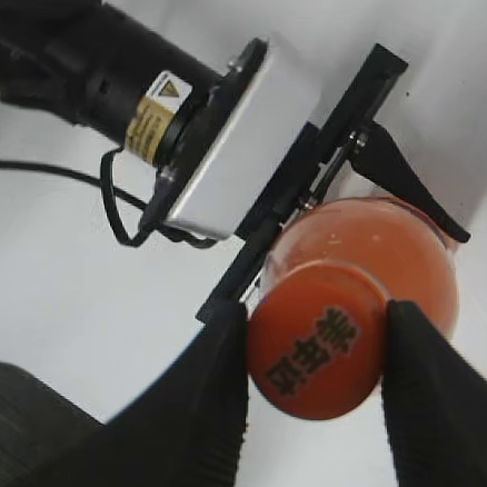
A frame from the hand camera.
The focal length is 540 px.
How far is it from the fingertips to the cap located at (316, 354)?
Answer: 0.3 in
